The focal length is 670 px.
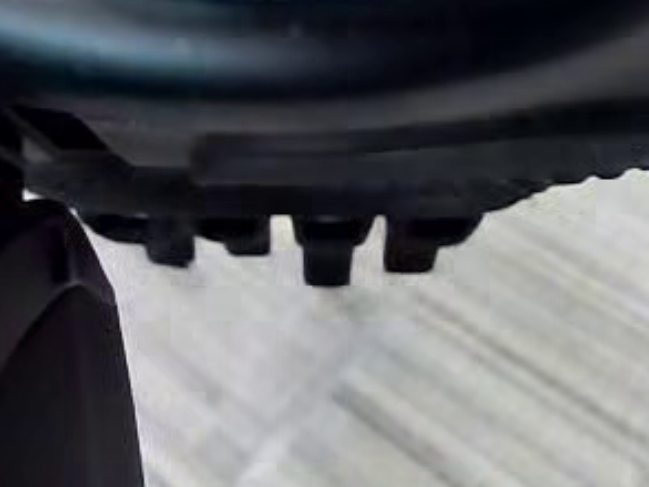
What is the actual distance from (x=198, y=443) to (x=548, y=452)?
0.890 ft

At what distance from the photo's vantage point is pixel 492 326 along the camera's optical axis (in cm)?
56.1

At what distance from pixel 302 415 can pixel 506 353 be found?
6.63 inches

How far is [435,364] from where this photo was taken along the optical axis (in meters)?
0.552

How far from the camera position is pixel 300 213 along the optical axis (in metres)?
0.082

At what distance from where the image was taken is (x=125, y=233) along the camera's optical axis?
0.084 meters

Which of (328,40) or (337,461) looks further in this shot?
(337,461)

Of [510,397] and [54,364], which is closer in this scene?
[54,364]

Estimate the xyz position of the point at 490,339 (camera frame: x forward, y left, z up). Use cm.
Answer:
(55.7, -13.0, -7.8)

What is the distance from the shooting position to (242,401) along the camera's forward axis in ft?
1.799

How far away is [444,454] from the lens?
0.530 metres

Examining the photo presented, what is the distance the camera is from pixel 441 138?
2.70 inches

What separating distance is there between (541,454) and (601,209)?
20.5 cm

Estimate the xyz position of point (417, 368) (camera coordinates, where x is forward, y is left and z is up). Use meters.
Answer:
(0.552, -0.074, -0.102)

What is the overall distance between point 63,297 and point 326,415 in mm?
496

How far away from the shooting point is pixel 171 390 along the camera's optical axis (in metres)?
0.553

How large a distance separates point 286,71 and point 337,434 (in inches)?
20.07

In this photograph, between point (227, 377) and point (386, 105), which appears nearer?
point (386, 105)

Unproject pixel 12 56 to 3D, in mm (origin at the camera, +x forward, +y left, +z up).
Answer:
(51, 25, 15)

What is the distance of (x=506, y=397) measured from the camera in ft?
1.781

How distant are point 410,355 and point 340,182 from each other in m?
0.494
